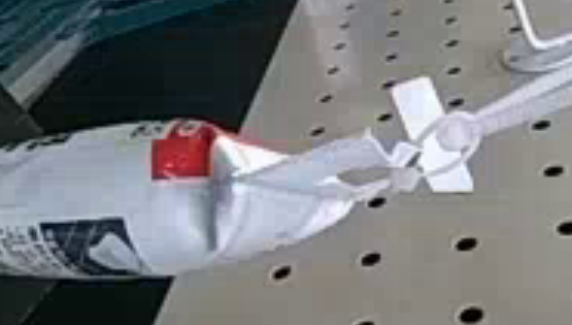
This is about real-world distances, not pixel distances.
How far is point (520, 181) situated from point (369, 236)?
51mm

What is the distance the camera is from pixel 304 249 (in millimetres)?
216

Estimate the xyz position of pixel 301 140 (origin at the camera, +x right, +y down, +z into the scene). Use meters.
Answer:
(0.007, -0.009, 0.286)

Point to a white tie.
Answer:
[551, 97]

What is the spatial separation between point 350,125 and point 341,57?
0.277 ft

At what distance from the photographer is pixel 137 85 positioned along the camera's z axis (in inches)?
16.60

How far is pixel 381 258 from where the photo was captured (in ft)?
0.654

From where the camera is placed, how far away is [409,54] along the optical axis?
12.93 inches

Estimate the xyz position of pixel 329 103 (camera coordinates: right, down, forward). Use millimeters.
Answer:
(20, -26, 307)

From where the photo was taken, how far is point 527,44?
0.284 m

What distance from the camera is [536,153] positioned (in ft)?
0.718

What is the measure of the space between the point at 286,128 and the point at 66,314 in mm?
119

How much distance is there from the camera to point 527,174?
8.27 inches

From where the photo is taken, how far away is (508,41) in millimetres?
305

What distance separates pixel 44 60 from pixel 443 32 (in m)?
0.249
